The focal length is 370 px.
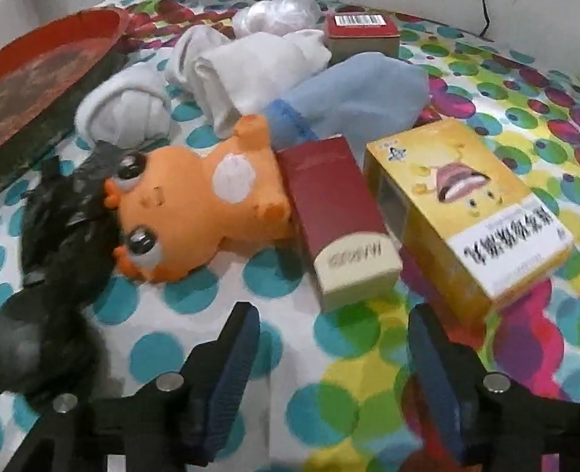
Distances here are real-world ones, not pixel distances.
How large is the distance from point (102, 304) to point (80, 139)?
13.9 centimetres

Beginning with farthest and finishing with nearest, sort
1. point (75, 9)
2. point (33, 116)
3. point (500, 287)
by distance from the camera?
point (75, 9) → point (33, 116) → point (500, 287)

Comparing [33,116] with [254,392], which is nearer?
[254,392]

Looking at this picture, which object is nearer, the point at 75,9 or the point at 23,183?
the point at 23,183

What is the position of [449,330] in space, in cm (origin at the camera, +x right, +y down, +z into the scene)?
(6.1, 3.8, 13.1)

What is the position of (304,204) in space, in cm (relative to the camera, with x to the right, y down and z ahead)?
(0.5, -1.1, 13.3)

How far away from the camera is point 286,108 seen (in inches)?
6.51

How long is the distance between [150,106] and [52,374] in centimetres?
15.0

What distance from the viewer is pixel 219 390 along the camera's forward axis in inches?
3.22

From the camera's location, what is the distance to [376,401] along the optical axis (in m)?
0.119

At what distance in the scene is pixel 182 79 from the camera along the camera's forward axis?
219mm

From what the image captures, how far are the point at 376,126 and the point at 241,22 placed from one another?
0.169 meters

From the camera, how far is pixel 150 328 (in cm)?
14.5

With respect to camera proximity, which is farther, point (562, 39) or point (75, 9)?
point (75, 9)

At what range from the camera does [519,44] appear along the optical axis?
259 mm

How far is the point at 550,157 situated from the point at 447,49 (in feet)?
0.468

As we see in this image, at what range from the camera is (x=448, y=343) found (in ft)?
0.290

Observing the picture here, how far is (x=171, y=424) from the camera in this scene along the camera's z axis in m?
0.069

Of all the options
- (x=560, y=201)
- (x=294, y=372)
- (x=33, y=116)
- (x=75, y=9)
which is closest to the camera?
(x=294, y=372)

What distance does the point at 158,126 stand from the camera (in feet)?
0.666

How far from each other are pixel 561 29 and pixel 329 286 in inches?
12.32

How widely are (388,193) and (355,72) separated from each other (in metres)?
0.070

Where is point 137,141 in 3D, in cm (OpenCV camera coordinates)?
(-9.1, -5.4, 20.1)
